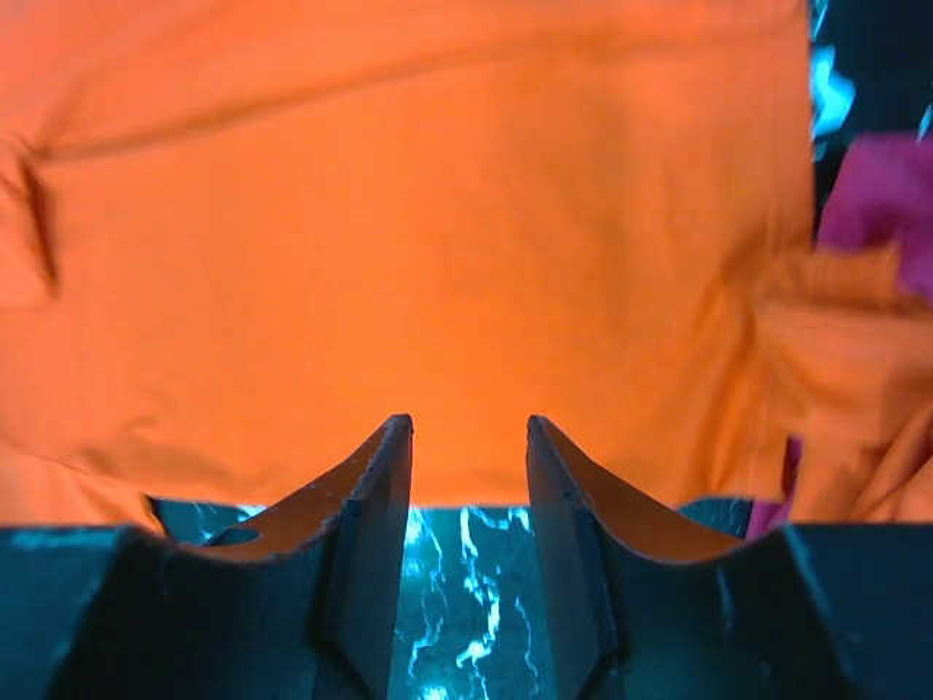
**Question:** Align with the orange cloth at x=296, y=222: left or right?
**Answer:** left

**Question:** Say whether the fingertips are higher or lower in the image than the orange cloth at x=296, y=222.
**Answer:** lower

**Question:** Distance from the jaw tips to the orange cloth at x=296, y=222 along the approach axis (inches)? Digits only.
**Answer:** 6.4

